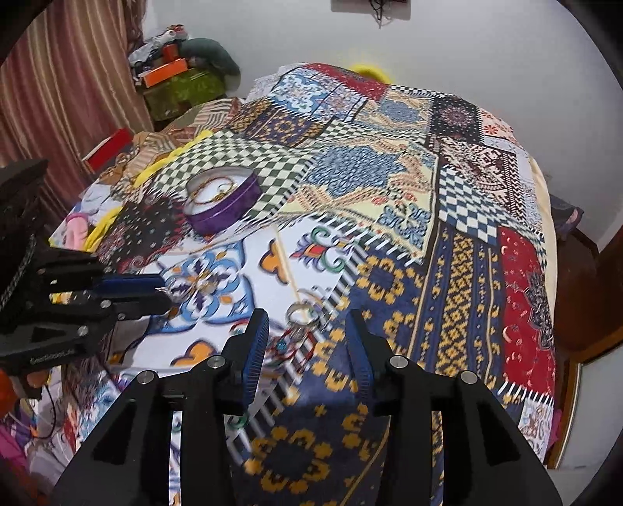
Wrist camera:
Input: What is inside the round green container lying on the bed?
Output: The round container is purple, not green.
Input: I'm trying to tell which is farther from the camera, the patchwork bedspread at (389,175) or the spot at pixel (234,306). Use a full sentence.
Output: Seen from the camera, of the patchwork bedspread at (389,175) and the spot at pixel (234,306) the further one is the patchwork bedspread at (389,175).
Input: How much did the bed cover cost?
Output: The photo can't show what the bed cover cost.
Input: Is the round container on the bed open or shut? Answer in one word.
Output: Open
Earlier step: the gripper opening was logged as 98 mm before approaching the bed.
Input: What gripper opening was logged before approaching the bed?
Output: 98 mm
